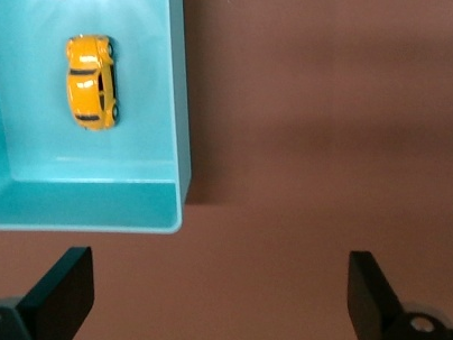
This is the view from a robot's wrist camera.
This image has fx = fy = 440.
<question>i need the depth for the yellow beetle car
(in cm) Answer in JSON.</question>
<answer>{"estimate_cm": 46.2}</answer>
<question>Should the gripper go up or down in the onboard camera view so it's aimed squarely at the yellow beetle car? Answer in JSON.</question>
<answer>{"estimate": "up"}</answer>
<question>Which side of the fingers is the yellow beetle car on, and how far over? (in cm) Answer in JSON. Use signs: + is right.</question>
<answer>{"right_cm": -16.0}</answer>
